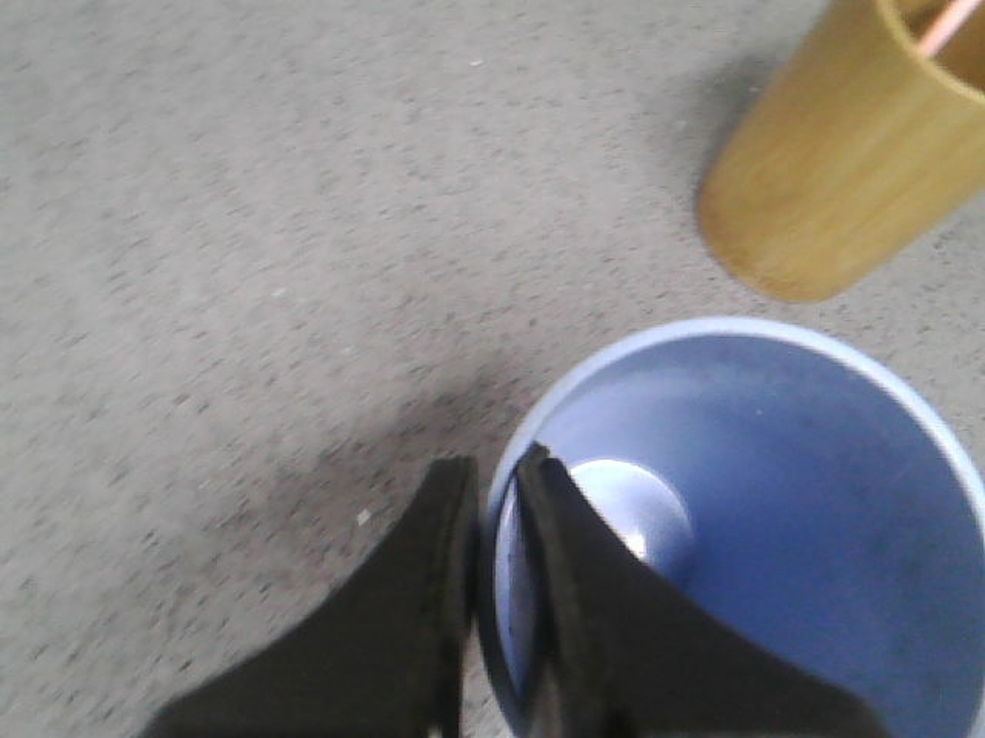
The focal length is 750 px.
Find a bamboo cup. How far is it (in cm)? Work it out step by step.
Location: (859, 146)
Opposite edges: (775, 80), (948, 210)
Span in pixels = sqrt((948 - 775)**2 + (210 - 80)**2) = 216 px
True span ~ 6.7 cm
Depth = focal length * true span / span in pixels = 750 * 6.7 / 216 = 23.3 cm
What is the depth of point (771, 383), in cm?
14.2
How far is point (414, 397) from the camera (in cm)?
28.1
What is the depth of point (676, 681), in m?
0.063
